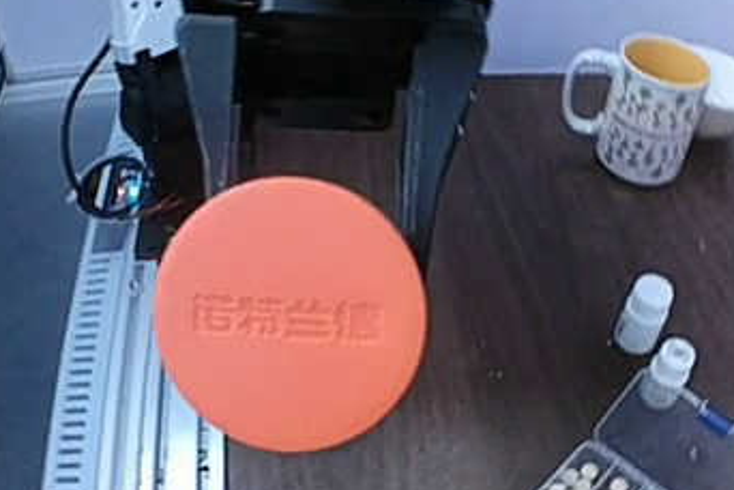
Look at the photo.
<question>Counting items across the picture from one side, which side, left or right, should you count from for the patterned mug to be counted before the orange cap at (292, 306)?</question>
<answer>right</answer>
<question>If the patterned mug is dragged toward the orange cap at (292, 306), which side of the patterned mug leads, right or left?</question>
<answer>left</answer>
<question>If a gradient fades the image to black at its top edge, which of the orange cap at (292, 306) or the patterned mug would be dimmed more?</question>
<answer>the patterned mug</answer>
